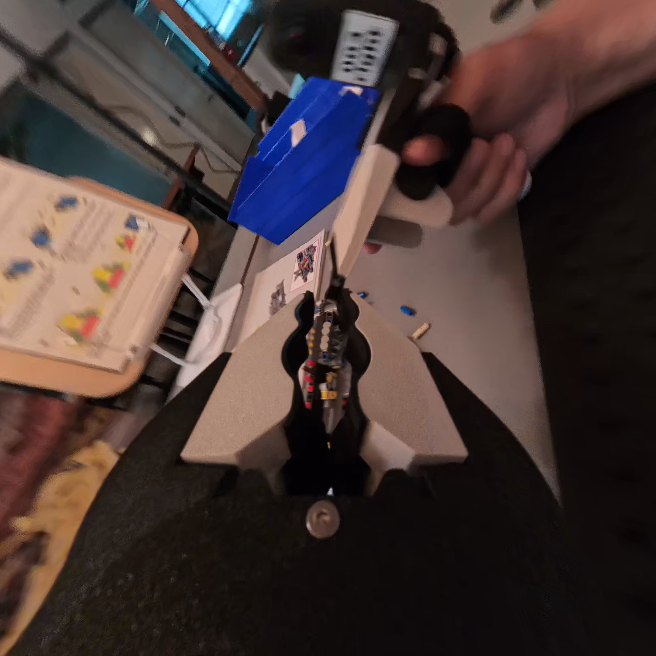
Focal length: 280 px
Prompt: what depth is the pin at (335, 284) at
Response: roughly 14.6 centimeters

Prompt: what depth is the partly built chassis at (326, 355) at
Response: roughly 27.2 centimeters

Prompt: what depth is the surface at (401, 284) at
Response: roughly 28.0 centimeters

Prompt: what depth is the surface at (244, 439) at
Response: roughly 6.8 centimeters

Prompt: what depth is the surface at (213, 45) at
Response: roughly 328.9 centimeters

